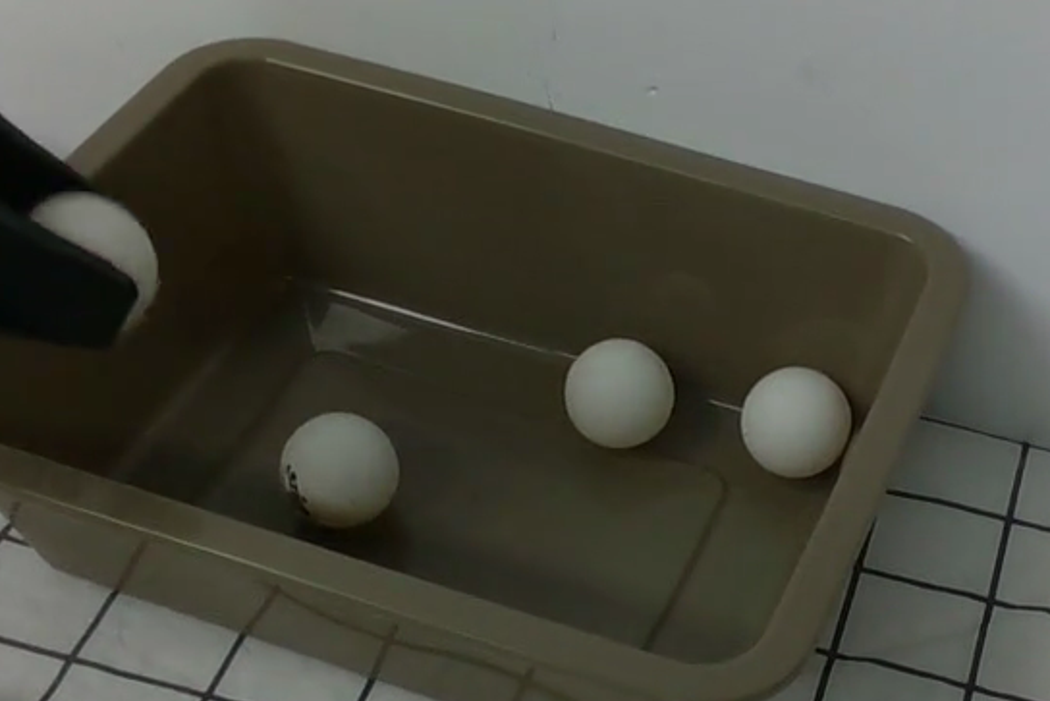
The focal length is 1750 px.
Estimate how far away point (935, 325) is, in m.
0.577
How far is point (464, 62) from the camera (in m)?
0.641
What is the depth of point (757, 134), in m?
0.615
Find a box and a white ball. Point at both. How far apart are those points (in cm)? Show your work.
Box: pixel (437, 595), depth ≈ 49.2 cm
White ball: pixel (107, 248), depth ≈ 47.7 cm
Difference in the image plane ≈ 12.9 cm
Depth difference = 49.2 - 47.7 = 1.5 cm
Straight-line distance = √(difference in the image plane² + depth difference²) = √(12.9² + 1.5²) = 13.0 cm
